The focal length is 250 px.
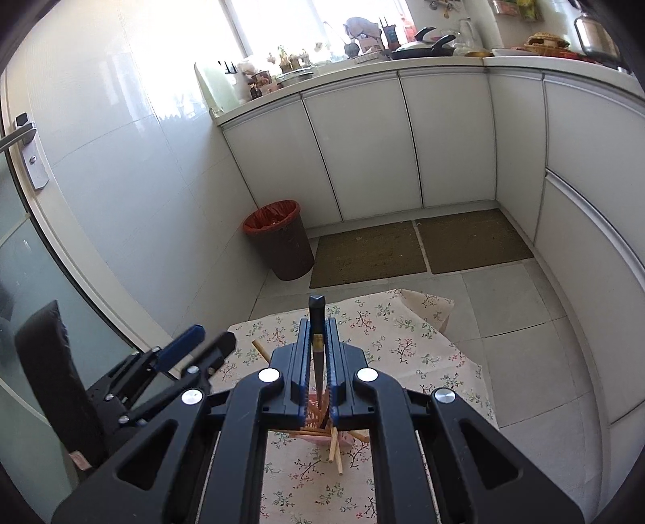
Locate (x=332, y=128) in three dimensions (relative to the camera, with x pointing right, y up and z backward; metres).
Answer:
(0.057, 0.570, -0.917)

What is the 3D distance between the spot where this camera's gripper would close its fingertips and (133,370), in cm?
15.3

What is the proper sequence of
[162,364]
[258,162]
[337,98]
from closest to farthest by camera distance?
[162,364]
[337,98]
[258,162]

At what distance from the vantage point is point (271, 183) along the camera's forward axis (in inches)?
44.47

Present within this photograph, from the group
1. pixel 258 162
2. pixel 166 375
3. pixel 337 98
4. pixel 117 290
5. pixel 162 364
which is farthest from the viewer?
pixel 258 162

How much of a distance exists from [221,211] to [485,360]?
1.092 meters

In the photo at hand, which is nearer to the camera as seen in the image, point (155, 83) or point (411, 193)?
point (155, 83)

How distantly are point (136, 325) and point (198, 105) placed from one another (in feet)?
2.950

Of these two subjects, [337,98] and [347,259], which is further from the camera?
[347,259]

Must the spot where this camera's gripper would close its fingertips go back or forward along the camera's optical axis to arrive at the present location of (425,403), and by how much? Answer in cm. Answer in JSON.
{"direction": "back", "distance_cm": 6.3}

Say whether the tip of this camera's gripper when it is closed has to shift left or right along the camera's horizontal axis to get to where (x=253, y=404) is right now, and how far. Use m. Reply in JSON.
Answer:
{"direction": "left", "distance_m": 0.020}

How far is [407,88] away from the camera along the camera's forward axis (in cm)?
74.7

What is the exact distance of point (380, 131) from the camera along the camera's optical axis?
35.16 inches

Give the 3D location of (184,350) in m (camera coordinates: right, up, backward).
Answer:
(-0.114, -0.072, -0.182)

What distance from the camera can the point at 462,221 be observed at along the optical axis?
1061 mm

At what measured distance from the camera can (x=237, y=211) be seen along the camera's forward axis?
106.0 centimetres

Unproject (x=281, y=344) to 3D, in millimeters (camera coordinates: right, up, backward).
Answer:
(-86, -180, -547)

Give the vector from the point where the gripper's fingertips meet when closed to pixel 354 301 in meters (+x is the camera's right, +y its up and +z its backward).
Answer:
(0.081, -0.044, -0.435)

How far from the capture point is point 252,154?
40.85 inches

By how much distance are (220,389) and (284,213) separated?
837mm

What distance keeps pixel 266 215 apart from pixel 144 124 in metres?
0.701

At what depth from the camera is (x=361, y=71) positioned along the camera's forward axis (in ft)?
2.400

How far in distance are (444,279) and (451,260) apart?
0.110 metres

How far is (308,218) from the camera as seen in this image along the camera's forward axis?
48.87 inches

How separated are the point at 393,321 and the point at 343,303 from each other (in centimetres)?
12.6

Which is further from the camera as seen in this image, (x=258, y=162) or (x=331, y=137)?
(x=258, y=162)

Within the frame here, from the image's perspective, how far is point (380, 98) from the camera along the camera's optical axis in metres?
0.798
